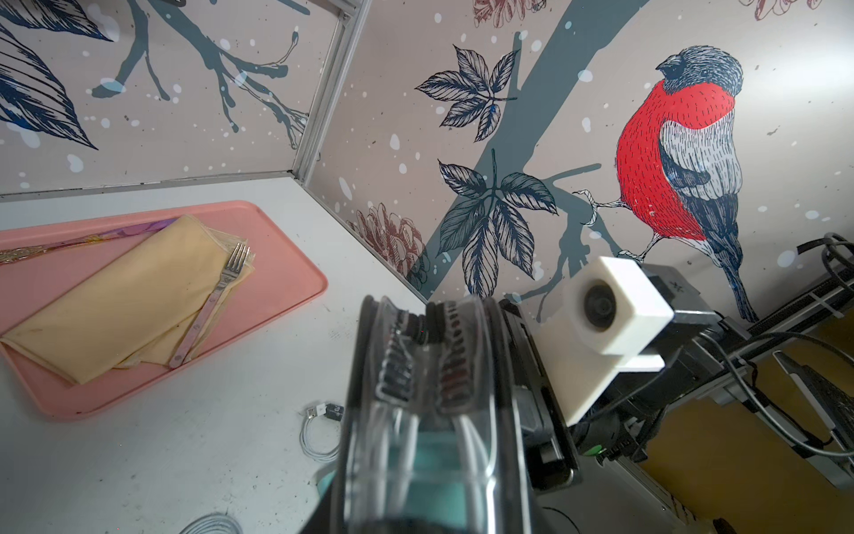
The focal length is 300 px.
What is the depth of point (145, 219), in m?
0.49
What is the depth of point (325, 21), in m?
0.67
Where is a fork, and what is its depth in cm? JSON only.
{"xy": [232, 268], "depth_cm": 50.7}
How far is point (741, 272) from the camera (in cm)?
52.6
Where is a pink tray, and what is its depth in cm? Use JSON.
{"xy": [286, 281], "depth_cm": 56.2}
